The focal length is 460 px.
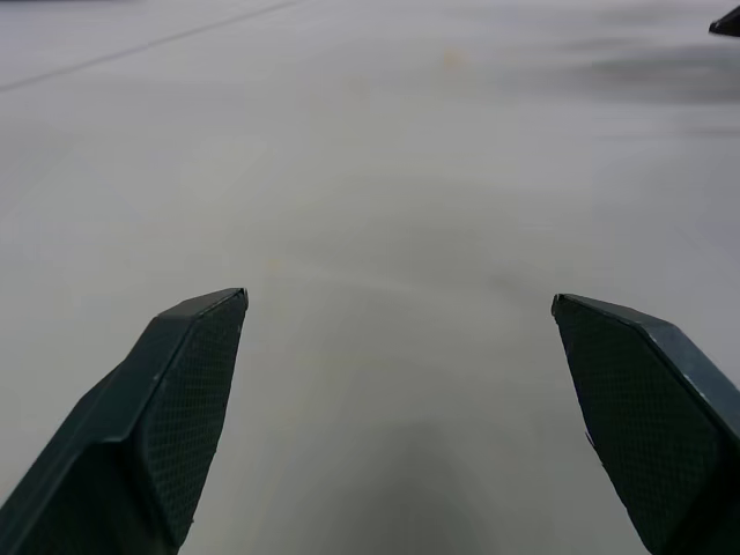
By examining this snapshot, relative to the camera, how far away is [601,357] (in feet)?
0.268

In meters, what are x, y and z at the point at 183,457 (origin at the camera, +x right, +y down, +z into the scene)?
(-0.027, 0.026, 0.067)

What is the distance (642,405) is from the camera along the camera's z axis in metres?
0.069

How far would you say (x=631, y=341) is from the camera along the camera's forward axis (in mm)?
73

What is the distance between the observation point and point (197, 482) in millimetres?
71

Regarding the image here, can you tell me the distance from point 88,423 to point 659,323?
0.278ft

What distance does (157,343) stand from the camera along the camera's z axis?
0.222 ft

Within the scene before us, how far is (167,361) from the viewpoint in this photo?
6.4 centimetres

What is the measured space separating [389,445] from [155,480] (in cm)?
5.6

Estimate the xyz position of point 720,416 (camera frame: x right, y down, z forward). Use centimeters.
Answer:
(4.5, 1.8, 5.7)

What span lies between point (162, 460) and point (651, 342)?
73 mm

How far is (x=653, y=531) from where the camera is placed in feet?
0.216

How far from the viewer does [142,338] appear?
6.9 centimetres

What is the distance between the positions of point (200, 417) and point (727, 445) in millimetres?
73

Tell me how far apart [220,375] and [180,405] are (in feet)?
0.053

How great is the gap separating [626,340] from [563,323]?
2.3 centimetres

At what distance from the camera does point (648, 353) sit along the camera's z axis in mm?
69

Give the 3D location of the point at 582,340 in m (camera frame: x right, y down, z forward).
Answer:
(0.042, 0.012, 0.090)
